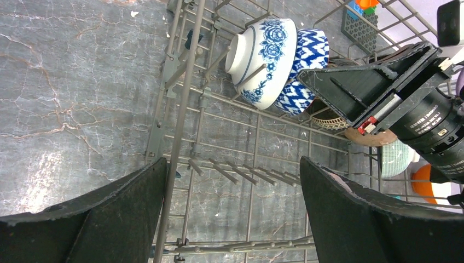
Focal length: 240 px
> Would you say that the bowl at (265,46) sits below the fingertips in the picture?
No.
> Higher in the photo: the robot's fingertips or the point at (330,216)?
The robot's fingertips.
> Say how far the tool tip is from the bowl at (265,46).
Roughly 0.161 metres.
